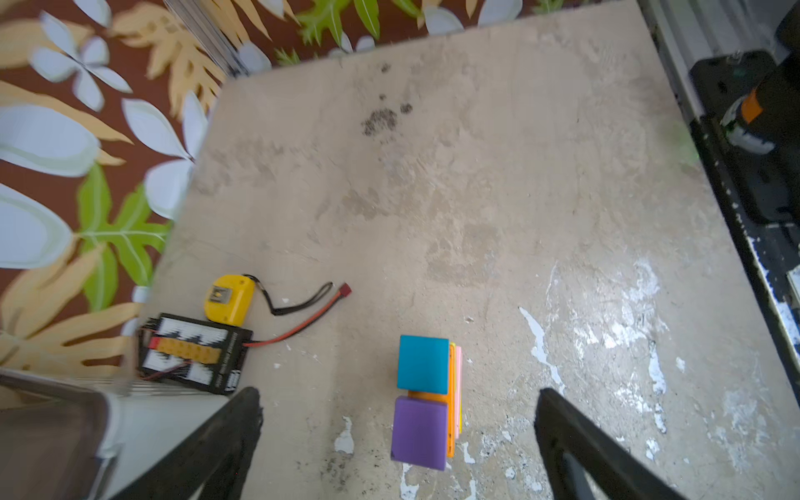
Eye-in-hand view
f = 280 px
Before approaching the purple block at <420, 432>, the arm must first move 13 mm right and 65 mm down.
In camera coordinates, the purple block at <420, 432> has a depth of 153 mm.
